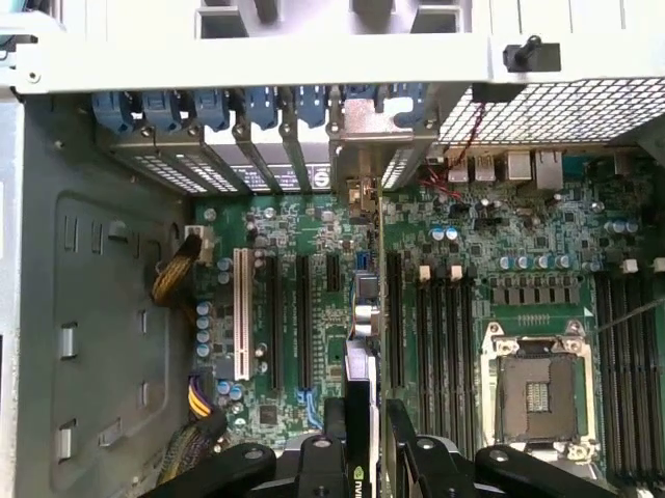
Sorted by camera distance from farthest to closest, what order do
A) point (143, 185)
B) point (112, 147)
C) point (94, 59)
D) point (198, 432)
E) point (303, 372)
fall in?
point (303, 372), point (143, 185), point (198, 432), point (112, 147), point (94, 59)

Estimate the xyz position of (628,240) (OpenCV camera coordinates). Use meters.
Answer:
(0.207, -0.010, 0.283)

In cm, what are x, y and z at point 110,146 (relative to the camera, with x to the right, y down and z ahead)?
(-9.7, -4.7, 17.8)

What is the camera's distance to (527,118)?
21.0cm

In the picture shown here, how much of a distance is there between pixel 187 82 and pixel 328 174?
118mm

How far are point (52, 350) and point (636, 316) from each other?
338 mm

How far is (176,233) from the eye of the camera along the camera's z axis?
274 millimetres

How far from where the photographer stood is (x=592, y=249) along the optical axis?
283 mm

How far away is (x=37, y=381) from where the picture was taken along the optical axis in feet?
0.475

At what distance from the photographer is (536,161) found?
0.845ft

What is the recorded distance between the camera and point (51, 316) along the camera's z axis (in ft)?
0.501

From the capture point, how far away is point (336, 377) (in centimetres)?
27.9

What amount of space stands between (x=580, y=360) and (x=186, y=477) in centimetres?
28.2

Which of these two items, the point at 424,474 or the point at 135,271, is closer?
the point at 424,474

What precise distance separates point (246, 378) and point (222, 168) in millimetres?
135

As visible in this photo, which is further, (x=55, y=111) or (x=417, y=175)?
(x=417, y=175)

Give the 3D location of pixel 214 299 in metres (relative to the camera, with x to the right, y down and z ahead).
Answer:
(-0.081, 0.032, 0.283)

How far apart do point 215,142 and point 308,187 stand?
0.315ft

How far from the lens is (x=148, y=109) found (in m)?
0.165

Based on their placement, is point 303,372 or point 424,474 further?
point 303,372

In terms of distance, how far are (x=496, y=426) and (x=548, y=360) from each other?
0.057 m

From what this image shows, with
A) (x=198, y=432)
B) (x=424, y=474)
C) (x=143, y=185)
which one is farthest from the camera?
(x=143, y=185)

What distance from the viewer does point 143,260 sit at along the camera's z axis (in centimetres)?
22.8
